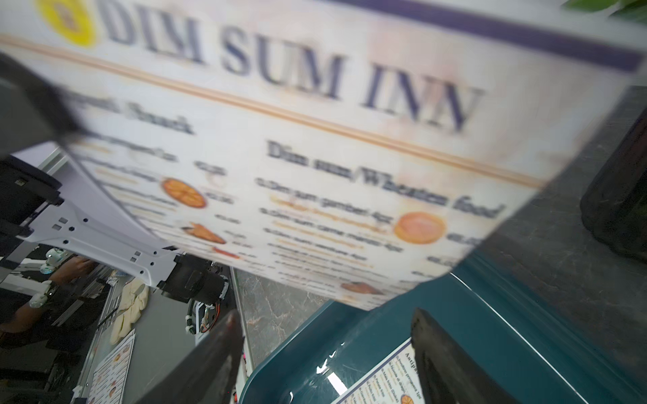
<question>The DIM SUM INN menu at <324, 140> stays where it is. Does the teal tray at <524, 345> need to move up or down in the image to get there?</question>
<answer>Up</answer>
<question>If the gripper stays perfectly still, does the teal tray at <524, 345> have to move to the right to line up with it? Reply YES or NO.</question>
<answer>NO</answer>
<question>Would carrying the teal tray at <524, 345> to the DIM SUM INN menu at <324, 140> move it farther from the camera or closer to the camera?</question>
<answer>Closer</answer>
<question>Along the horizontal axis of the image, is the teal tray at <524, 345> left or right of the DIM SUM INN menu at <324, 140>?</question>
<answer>Right</answer>
